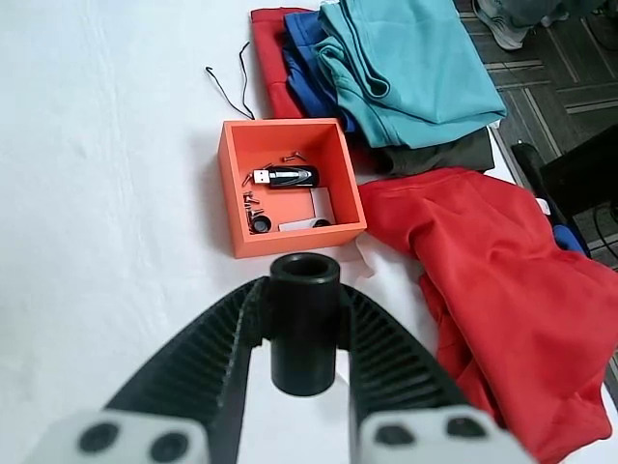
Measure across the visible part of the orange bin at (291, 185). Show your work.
Physical size: about 10.6 cm
Opposite edges: (224, 190), (352, 174)
Apparent size = sqrt((352 - 224)^2 + (190 - 174)^2) = 129 px
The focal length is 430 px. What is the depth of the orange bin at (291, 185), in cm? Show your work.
Depth = focal length * physical size / apparent size = 430 * 10.6 / 129 = 35.3 cm
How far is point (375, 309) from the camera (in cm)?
12.4
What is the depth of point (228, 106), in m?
0.401
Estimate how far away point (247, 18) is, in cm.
43.8
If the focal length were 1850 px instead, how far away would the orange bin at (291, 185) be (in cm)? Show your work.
Depth = focal length * physical size / apparent size = 1850 * 10.6 / 129 = 152.0 cm
